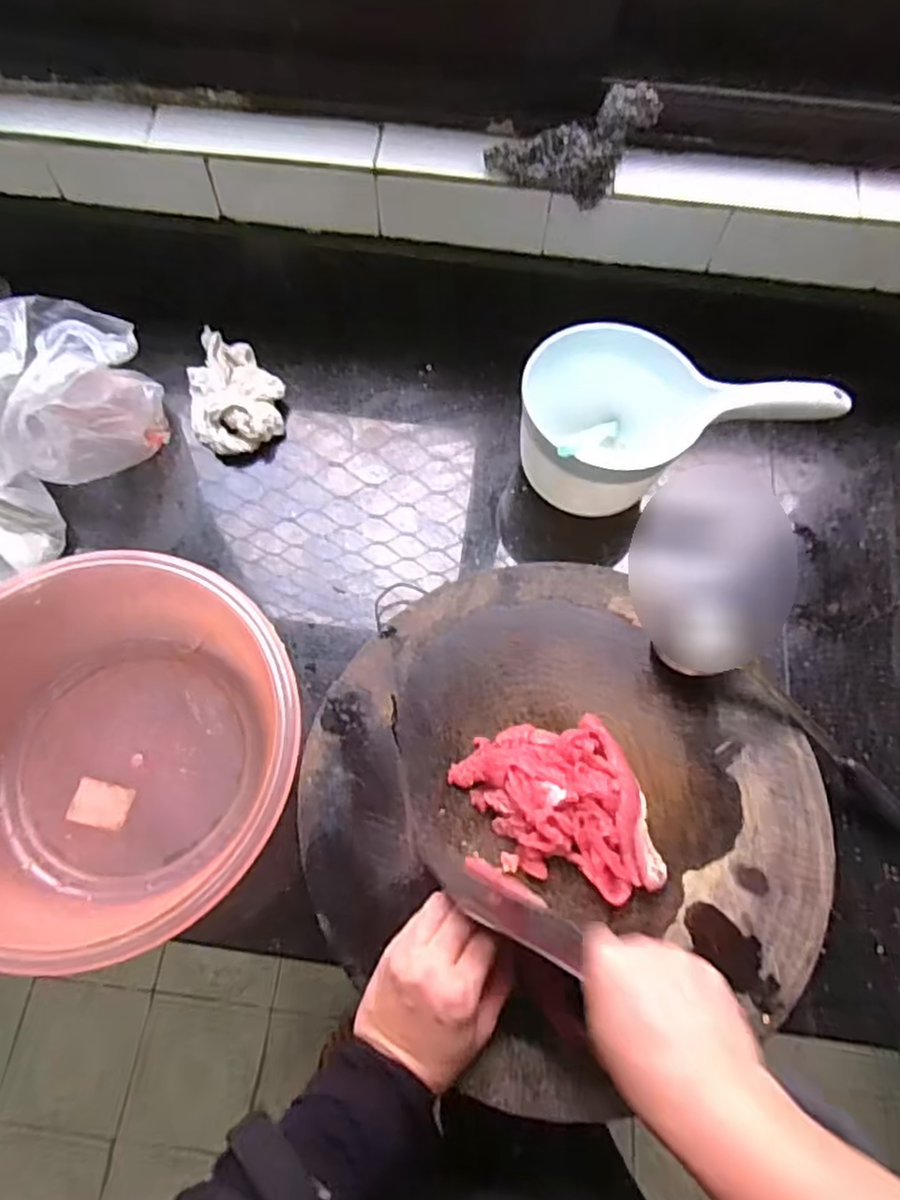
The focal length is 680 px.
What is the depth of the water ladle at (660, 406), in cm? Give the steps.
Edges: (550, 505), (830, 383)
True span ≈ 27.0 cm
Span in pixels = √((830 − 550)² + (505 − 383)²) = 305 px
Distance = focal length × true span / span in pixels = 680 × 27.0 / 305 = 60.2 cm
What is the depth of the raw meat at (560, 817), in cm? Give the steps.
Edges: (539, 728), (615, 908)
True span ≈ 13.6 cm
Span in pixels = √((615 − 539)² + (908 − 728)²) = 195 px
Distance = focal length × true span / span in pixels = 680 × 13.6 / 195 = 47.4 cm
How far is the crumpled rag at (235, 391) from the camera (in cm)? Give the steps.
Edges: (220, 333), (221, 457)
True span ≈ 12.2 cm
Span in pixels = √((221 − 220)² + (457 − 333)²) = 124 px
Distance = focal length × true span / span in pixels = 680 × 12.2 / 124 = 66.9 cm
